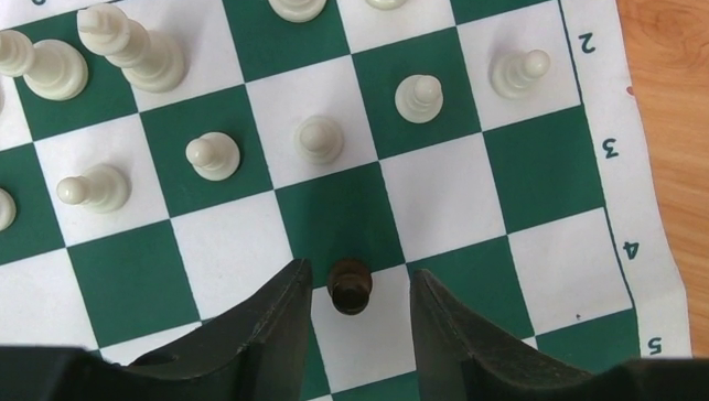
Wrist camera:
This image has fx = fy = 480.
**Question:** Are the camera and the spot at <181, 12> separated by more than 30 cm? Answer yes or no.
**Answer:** no

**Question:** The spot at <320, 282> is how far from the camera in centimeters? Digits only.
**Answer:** 16.4

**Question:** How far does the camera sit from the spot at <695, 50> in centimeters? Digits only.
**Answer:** 16.6

